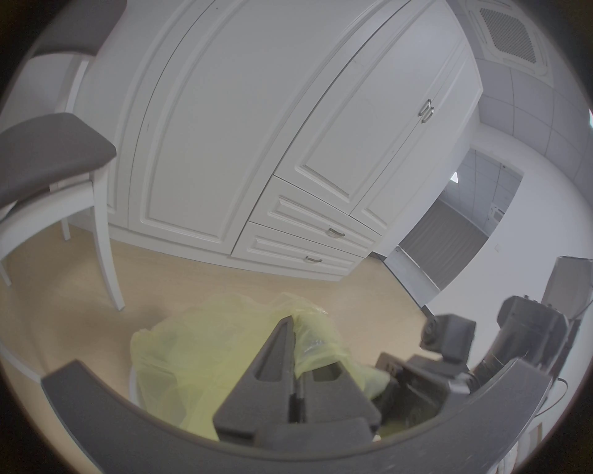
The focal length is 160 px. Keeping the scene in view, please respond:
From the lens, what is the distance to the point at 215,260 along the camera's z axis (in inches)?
24.45

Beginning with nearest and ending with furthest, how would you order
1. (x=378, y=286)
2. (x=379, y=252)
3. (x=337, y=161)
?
(x=337, y=161)
(x=378, y=286)
(x=379, y=252)

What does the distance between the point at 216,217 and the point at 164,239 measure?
0.735 ft

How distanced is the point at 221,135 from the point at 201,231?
0.32 meters

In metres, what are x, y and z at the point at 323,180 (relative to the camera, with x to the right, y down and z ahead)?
(0.097, -0.203, 0.549)

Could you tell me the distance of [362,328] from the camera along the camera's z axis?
2.751ft

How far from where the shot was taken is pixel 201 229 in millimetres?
508

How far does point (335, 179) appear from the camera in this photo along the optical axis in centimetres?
55.9

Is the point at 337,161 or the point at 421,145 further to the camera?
the point at 421,145

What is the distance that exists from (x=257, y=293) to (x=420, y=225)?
662.1 cm

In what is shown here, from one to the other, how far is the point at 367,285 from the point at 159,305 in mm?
1471

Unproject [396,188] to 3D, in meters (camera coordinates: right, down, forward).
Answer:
(0.500, -0.243, 0.696)

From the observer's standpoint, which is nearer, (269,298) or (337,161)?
(337,161)

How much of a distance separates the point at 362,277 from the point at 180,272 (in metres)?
1.43

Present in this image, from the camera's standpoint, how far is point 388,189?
2.226 feet

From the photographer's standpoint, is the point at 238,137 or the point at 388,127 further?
the point at 388,127

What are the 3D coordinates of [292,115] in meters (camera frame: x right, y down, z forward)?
(-0.008, -0.338, 0.376)

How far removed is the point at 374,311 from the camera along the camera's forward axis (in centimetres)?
106.4

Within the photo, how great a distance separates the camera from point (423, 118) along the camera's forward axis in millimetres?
475

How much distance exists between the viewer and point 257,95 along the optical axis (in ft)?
1.04

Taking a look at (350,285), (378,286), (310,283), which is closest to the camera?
(310,283)

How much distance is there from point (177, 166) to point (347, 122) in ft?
1.72

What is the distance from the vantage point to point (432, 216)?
5.16 m
